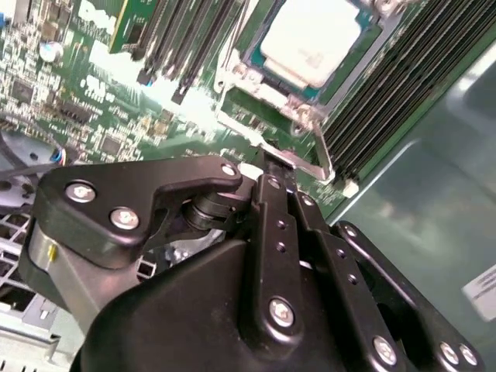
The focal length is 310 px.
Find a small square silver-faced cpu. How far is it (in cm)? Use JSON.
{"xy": [313, 38], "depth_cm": 16.3}
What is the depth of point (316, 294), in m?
0.083
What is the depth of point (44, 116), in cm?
19.4
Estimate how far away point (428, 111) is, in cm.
19.3
